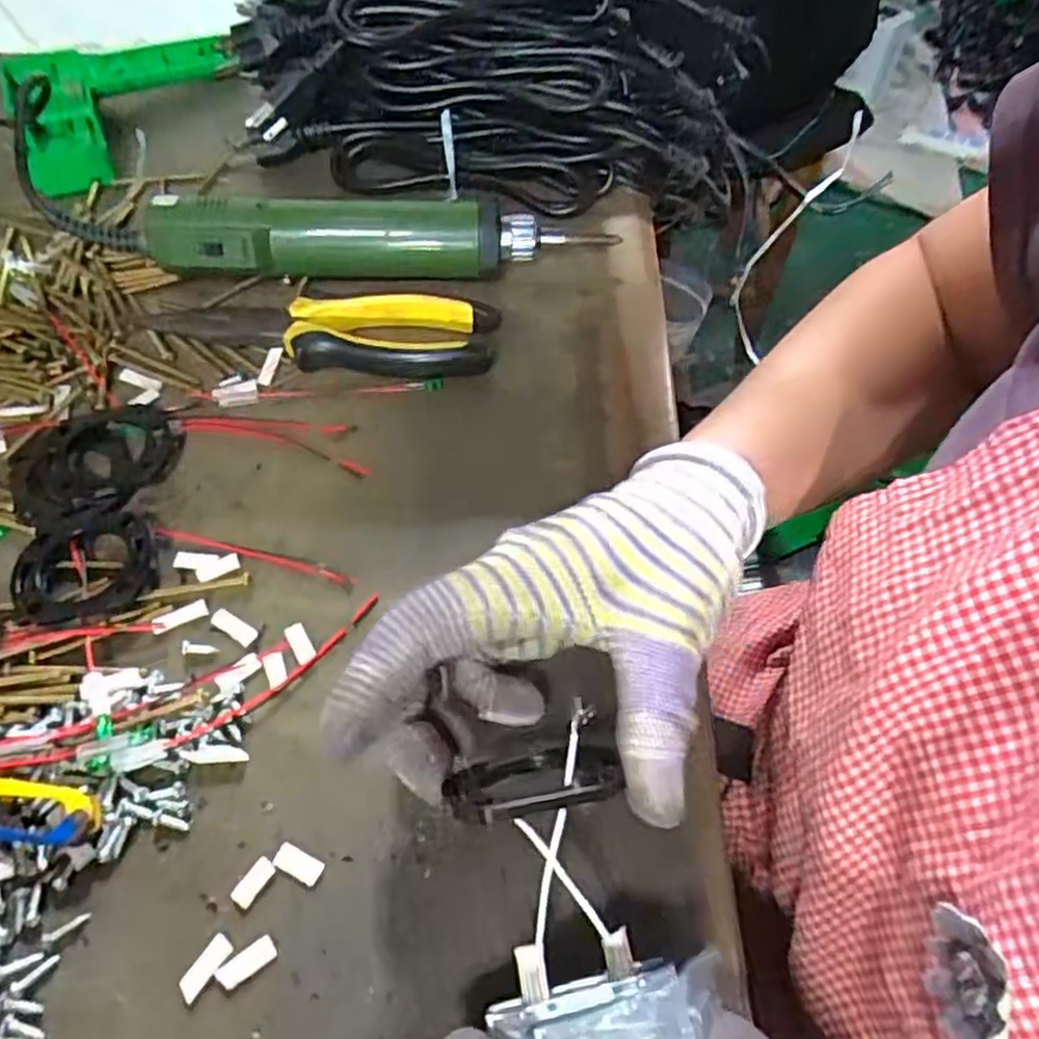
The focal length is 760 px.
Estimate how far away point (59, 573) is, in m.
0.320
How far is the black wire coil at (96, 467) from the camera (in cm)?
35.7
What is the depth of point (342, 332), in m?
0.385
